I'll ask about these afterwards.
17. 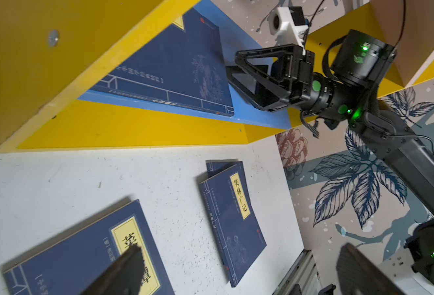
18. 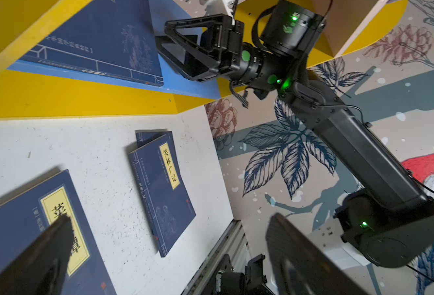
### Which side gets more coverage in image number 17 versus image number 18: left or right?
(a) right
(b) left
(b) left

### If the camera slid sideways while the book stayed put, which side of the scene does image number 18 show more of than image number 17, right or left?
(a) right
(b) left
(a) right

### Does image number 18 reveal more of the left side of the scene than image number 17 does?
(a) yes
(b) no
(b) no

